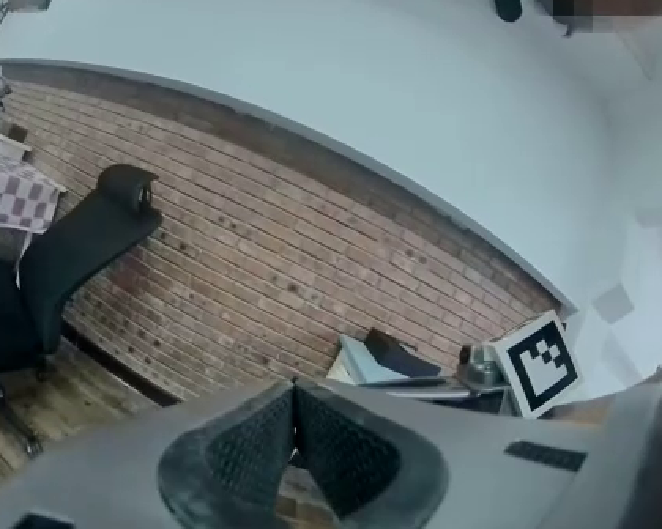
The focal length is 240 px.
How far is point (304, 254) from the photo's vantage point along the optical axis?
97.4 cm

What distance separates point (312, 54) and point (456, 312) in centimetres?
131.7

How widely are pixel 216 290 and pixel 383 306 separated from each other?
72.2 centimetres

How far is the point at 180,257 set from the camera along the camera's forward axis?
0.891m

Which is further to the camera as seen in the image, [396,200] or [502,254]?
[502,254]

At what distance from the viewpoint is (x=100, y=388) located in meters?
0.715

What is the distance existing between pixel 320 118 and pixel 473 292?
1037mm

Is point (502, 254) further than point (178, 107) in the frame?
Yes

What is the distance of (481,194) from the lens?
3.088ft

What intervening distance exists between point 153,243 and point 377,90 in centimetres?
116.2

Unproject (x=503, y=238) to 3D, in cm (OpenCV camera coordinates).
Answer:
(76.9, -11.1, 96.8)

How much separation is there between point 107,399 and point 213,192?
3.522 ft

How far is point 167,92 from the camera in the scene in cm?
83.4

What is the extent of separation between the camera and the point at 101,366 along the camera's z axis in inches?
32.46

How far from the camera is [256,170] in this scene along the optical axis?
0.926 metres

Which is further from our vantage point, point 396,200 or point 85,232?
point 396,200

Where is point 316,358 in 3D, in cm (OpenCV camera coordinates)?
(-5.8, 41.1, 100.1)

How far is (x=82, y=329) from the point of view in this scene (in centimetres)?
81.0

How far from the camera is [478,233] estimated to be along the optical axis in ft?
3.346

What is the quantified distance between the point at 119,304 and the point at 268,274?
2.482 feet

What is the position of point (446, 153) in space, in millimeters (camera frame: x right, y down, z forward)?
(489, -452, 909)
